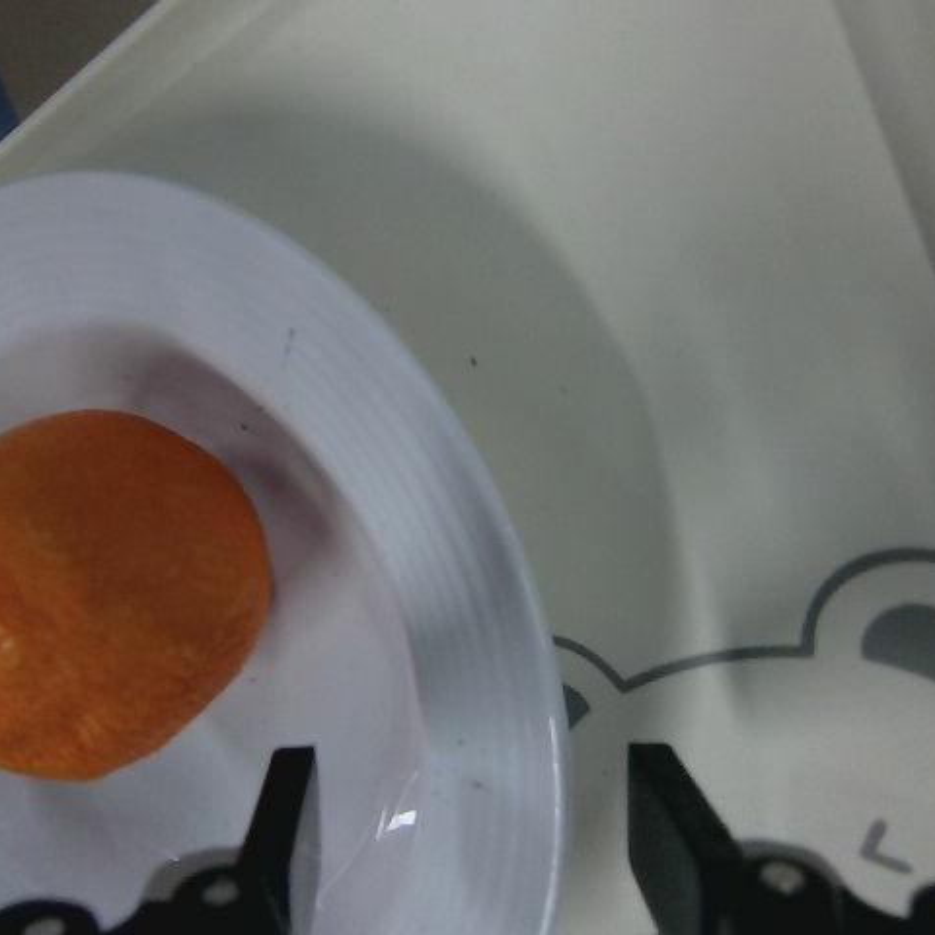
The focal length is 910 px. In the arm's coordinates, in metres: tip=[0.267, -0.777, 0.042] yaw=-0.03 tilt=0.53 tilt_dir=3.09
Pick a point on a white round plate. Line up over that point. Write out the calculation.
White round plate: pixel (80, 291)
Going straight down, the gripper lands at: (502, 763)
Offset right in the image: about -0.089 m
Offset up in the image: about 0.093 m
Image right, in the arm's axes = (cos(yaw), sin(yaw)) = (cos(-0.03), sin(-0.03)) = (1.000, -0.030)
Image up, in the arm's axes = (-sin(yaw), cos(yaw)) = (0.030, 1.000)
Move = offset right * image right + offset up * image up = -0.089 * (1.000, -0.030) + 0.093 * (0.030, 1.000) = (-0.086, 0.096) m
New position = tip + move = (0.267, -0.777) + (-0.086, 0.096) = (0.181, -0.681) m
Distance to move = sqrt((-0.086)^2 + 0.096^2) = 0.129 m
Lined up before the move (within 0.02 m)? 0.129 >= 0.02, so no
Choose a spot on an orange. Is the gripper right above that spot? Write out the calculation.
Orange: pixel (80, 593)
Going straight down, the gripper lands at: (502, 763)
Offset right in the image: about -0.067 m
Offset up in the image: about 0.035 m
Image right, in the arm's axes = (cos(yaw), sin(yaw)) = (cos(-0.03), sin(-0.03)) = (1.000, -0.030)
Image up, in the arm's axes = (-sin(yaw), cos(yaw)) = (0.030, 1.000)
Move = offset right * image right + offset up * image up = -0.067 * (1.000, -0.030) + 0.035 * (0.030, 1.000) = (-0.066, 0.037) m
New position = tip + move = (0.267, -0.777) + (-0.066, 0.037) = (0.201, -0.740) m
Distance to move = sqrt((-0.066)^2 + 0.037^2) = 0.076 m
Lined up (within 0.02 m)? 0.076 >= 0.02, so no
